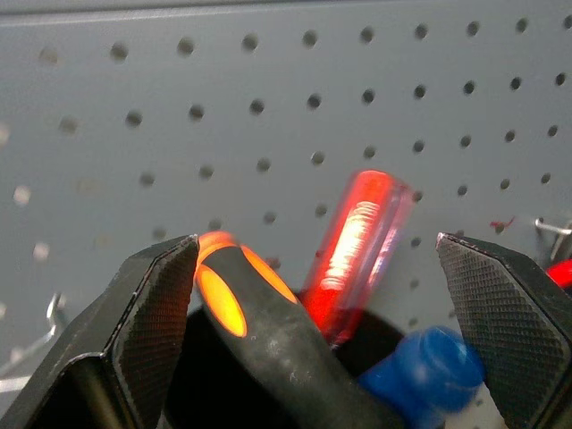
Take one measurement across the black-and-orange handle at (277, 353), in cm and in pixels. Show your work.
Physical size ~ 2.4 cm
Edges: (252, 375), (313, 323)
Size in the image = sqrt((313 - 252)**2 + (375 - 323)**2) = 80 px
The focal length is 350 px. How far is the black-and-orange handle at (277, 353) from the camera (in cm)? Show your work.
Distance = focal length * physical size / size in the image = 350 * 2.4 / 80 = 10.5 cm
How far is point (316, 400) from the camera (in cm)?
9.3
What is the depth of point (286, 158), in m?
0.173
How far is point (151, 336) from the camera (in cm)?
7.0
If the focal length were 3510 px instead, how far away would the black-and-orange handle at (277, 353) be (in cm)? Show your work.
Distance = focal length * physical size / size in the image = 3510 * 2.4 / 80 = 105.3 cm
